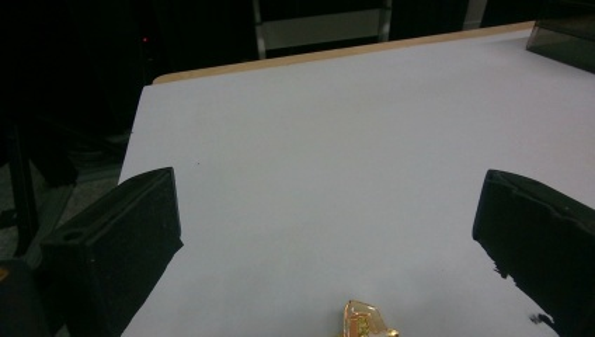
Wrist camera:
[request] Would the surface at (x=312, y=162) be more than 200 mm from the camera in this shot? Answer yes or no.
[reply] yes
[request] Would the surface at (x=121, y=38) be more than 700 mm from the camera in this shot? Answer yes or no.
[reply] yes
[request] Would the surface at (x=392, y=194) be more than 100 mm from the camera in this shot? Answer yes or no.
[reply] yes
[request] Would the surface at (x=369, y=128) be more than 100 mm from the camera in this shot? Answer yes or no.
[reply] yes
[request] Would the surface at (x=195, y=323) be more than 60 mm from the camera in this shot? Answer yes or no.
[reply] yes
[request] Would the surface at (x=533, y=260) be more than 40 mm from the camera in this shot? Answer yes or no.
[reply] yes
